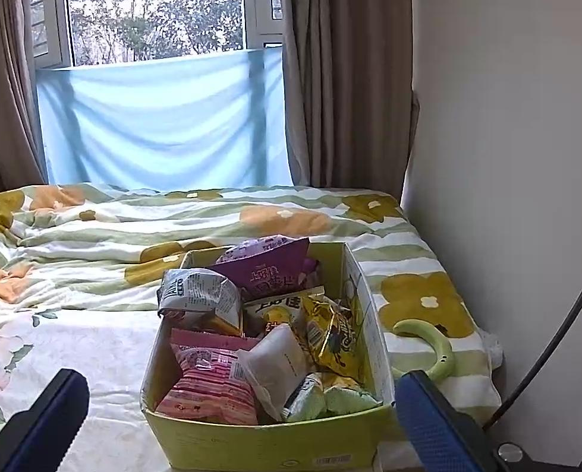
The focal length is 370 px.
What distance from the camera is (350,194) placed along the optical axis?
4.967 feet

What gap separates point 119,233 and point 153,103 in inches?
29.69

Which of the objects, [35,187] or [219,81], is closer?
[35,187]

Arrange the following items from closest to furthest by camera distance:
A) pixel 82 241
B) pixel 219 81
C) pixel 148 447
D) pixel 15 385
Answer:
pixel 148 447 → pixel 15 385 → pixel 82 241 → pixel 219 81

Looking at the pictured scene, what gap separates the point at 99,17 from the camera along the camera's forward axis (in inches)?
52.14

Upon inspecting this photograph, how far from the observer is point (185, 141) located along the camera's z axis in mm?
1670

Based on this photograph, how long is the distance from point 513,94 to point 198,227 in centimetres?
105.6

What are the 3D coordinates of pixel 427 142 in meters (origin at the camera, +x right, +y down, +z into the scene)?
(0.561, -0.385, 1.385)

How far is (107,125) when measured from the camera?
5.150ft

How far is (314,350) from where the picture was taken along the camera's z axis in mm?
415

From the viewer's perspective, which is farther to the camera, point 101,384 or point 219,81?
point 219,81

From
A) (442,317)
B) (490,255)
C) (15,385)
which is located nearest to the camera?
(15,385)

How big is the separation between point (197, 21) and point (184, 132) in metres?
0.55

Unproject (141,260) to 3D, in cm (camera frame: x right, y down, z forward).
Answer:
(-46.3, 7.2, 106.7)

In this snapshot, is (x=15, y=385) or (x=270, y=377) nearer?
(x=270, y=377)

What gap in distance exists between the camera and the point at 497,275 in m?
0.92

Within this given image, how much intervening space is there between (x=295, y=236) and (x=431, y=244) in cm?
57.6

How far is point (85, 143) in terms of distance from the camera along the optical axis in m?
1.59

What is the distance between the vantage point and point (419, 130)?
1.45 m

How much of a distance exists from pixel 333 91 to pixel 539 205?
0.99m

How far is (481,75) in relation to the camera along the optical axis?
3.035 ft

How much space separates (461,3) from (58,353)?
1.44 m

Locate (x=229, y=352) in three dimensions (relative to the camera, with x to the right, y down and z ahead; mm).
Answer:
(-64, 125, 373)
